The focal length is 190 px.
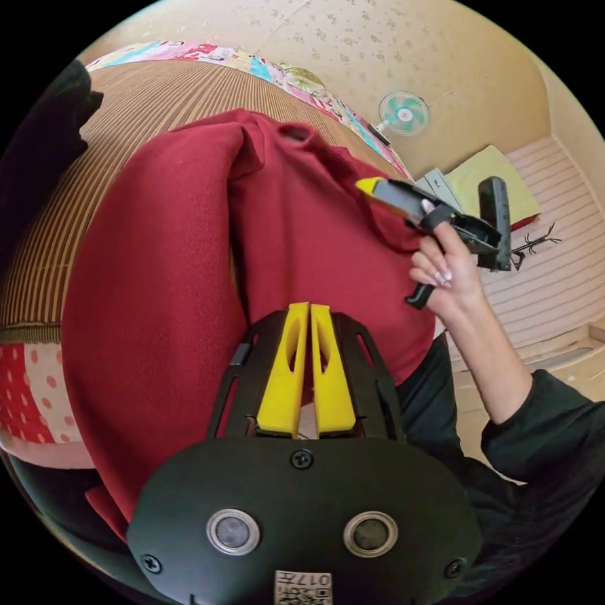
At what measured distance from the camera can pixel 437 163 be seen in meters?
2.090

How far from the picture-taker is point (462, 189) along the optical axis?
201.3 centimetres

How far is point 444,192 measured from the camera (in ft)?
6.938

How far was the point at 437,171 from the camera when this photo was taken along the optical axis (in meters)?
2.129
